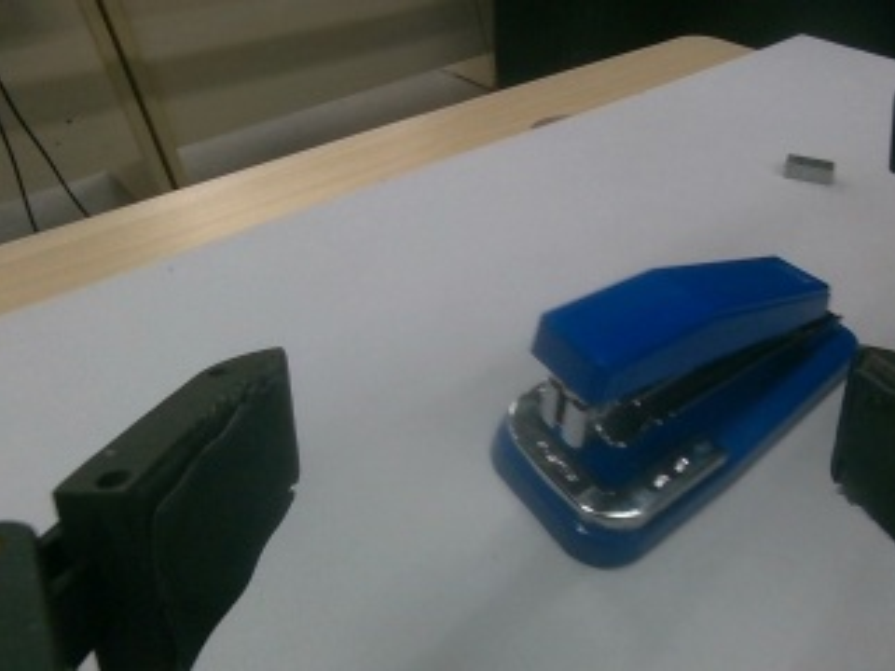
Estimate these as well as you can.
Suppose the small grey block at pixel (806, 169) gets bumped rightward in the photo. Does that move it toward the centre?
No
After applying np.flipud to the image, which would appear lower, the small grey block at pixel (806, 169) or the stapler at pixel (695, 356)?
The small grey block
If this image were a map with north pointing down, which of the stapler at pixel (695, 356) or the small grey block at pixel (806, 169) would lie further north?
The stapler
